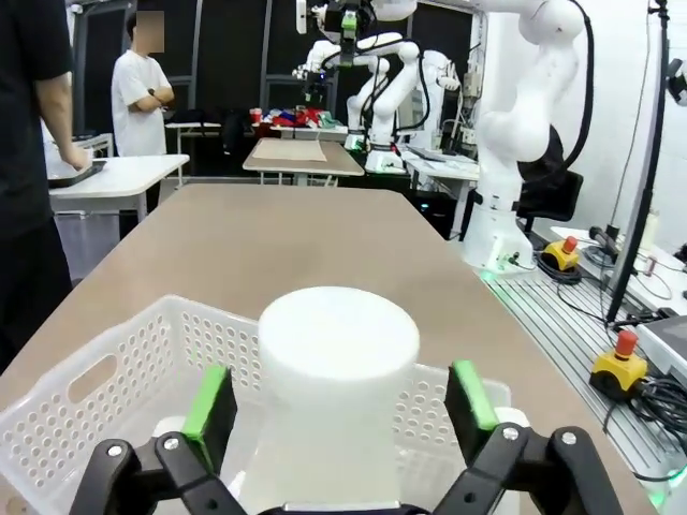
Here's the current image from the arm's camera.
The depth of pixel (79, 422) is 0.2 m.
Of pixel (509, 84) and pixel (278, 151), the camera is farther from pixel (509, 84).
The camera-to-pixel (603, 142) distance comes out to 2.5 m.
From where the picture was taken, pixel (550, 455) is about 0.1 m away.
